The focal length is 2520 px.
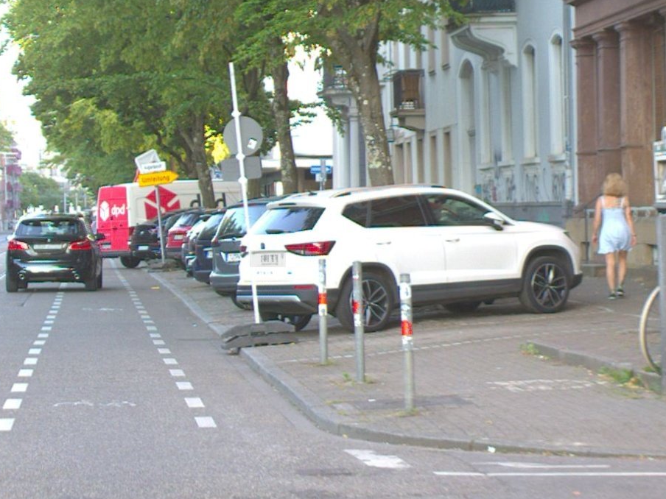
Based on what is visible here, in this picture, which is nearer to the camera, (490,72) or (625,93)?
(625,93)

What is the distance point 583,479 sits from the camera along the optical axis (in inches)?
529

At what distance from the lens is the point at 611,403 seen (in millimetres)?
17385

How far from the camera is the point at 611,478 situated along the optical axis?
44.0 ft

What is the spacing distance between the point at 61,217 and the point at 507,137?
9809 mm

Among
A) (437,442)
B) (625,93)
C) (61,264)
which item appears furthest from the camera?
(61,264)

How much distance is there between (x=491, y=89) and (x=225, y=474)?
42.5 metres

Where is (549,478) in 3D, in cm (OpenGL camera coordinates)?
(116, -122, -1353)

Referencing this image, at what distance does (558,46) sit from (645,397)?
28963mm

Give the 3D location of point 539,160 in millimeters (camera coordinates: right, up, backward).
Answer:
(3999, 1712, -48858)

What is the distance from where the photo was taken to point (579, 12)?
4420cm

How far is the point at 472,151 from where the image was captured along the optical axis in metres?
58.3

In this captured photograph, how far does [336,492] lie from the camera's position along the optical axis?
13.1 metres

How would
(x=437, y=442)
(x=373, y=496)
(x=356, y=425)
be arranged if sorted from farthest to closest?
1. (x=356, y=425)
2. (x=437, y=442)
3. (x=373, y=496)

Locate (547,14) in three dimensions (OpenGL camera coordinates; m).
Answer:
(4.02, 4.37, -47.22)

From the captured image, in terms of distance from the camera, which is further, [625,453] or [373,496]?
[625,453]

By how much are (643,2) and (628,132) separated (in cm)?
238

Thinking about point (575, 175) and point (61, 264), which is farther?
point (61, 264)

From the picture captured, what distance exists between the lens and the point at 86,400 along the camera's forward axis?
20150mm

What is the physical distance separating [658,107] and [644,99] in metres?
0.29

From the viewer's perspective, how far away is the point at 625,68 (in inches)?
1580

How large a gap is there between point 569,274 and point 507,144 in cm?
2300

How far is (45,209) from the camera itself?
49.2 m
